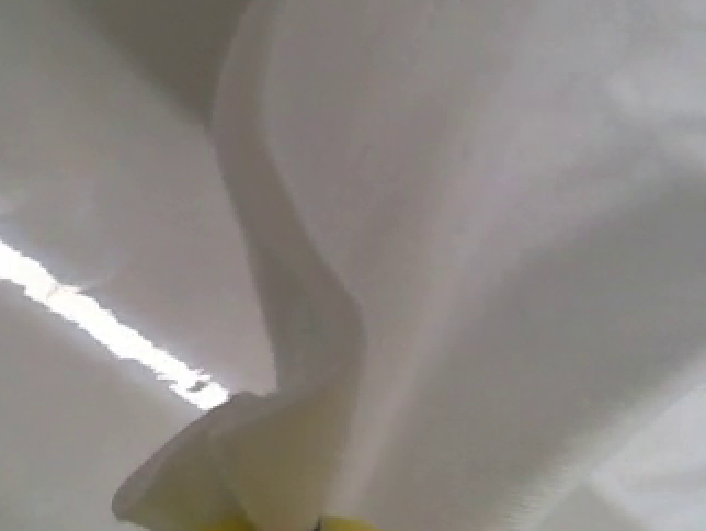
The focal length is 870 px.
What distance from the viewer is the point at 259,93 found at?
0.143 metres

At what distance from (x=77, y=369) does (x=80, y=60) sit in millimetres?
58

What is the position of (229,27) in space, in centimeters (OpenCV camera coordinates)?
(-2.0, -3.8, 13.5)

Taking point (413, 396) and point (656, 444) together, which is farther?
point (656, 444)

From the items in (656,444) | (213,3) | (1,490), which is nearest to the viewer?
(213,3)

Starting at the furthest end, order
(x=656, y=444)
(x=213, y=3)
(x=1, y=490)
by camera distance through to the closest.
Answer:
1. (x=656, y=444)
2. (x=1, y=490)
3. (x=213, y=3)

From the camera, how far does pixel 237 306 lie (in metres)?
0.160

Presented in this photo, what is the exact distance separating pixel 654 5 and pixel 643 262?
0.053 m

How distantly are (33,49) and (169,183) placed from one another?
0.031 m

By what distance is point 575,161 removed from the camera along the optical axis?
168 millimetres

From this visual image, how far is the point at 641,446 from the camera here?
0.212 metres

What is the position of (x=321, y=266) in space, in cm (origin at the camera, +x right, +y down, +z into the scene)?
(-0.6, 0.0, 16.1)

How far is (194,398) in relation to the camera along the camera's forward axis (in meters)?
0.166

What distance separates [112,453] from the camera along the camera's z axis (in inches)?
6.58

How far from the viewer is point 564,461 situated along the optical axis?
0.656 ft

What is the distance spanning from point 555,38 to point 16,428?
12.2 cm

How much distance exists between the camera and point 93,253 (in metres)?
0.146

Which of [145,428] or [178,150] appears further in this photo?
[145,428]

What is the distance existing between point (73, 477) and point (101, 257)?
0.049m

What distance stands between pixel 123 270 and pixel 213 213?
19 mm

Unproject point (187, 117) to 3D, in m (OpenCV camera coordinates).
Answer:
(-0.027, -0.024, 0.140)

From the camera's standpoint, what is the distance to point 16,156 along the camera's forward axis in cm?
13.4

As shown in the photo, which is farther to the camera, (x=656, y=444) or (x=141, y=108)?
(x=656, y=444)
